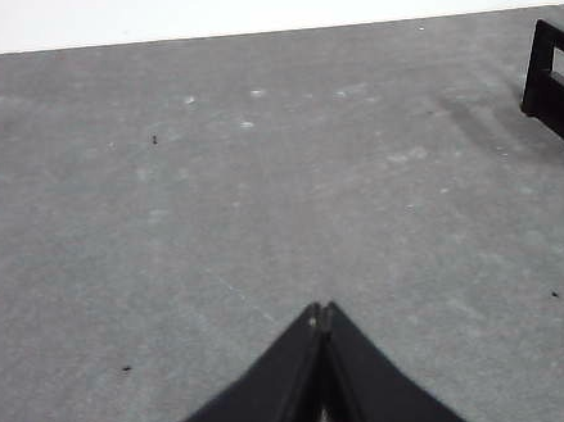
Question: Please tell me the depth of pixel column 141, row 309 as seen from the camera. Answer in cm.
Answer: 32

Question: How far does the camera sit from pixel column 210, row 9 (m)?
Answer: 0.71

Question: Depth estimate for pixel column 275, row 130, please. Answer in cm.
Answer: 49

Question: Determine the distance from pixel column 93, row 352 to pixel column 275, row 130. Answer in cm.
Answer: 26

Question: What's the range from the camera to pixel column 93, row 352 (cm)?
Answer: 29

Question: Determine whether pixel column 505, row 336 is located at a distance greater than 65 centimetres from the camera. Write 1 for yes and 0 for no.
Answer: 0

